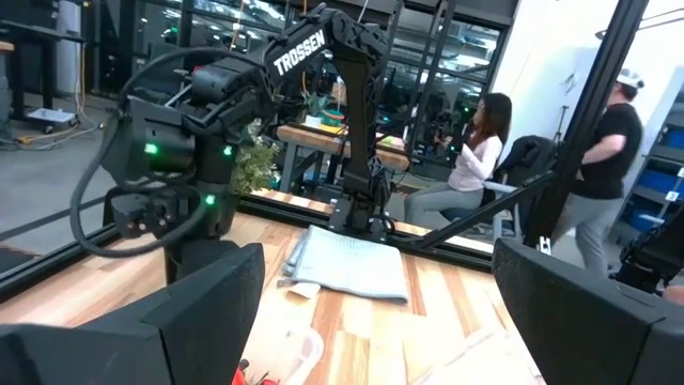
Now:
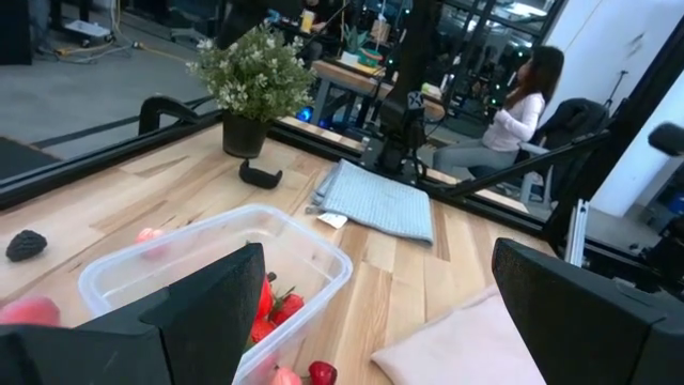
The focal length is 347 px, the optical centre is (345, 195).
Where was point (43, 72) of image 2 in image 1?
[3, 162]
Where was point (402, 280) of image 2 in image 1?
[380, 344]
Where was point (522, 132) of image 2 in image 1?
[483, 173]
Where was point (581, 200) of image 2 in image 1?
[543, 237]
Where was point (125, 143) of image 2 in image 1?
[89, 238]
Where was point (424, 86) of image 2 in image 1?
[387, 139]
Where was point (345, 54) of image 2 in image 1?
[308, 117]
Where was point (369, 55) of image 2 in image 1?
[331, 115]
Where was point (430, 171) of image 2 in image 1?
[399, 225]
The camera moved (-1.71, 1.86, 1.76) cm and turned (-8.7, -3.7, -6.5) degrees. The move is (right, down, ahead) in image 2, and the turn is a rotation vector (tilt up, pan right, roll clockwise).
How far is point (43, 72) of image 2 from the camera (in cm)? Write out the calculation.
Same point in image 1: (3, 162)
Lens distortion: small
Without the rotation = (3, 162) rotated by (8.7, 3.7, 6.5) degrees = (43, 75)
Parallax in y = 75 - 72 = 3 px, too small to triangulate
Estimated depth ≈ 274.2 cm
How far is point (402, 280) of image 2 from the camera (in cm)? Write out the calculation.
Same point in image 1: (380, 344)
Lens distortion: small
Without the rotation = (380, 344) rotated by (8.7, 3.7, 6.5) degrees = (387, 290)
Parallax in x = 387 - 402 = -15 px
Pixels from centre = 387 - 345 = 42 px
Depth = (focal length × move right - pixels from centre × move ahead) / parallax = (347 × (-1.71) - 42 × 1.76) / (-15) = (-593.37 - 73.92) / (-15) = -667.29 / (-15) = 44.5 cm
